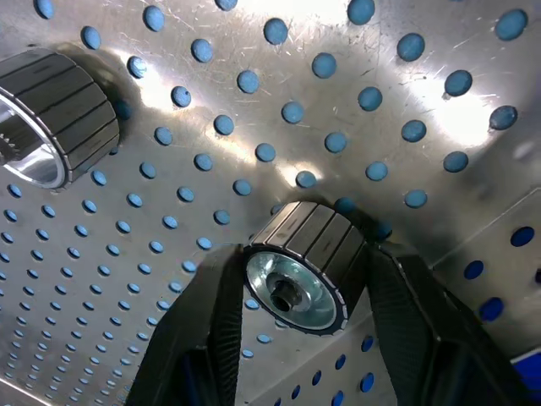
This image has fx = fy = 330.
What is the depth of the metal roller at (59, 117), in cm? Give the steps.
Actual size ≈ 3.7 cm
Edge pixels: (59, 54), (59, 187)
Size in pixels = 187 - 54 = 133 px
Distance from the camera = focal length * actual size / size in pixels = 330 * 3.7 / 133 = 9.2 cm
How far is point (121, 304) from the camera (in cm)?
16.5
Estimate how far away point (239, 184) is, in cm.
11.0
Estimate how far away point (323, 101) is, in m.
0.090
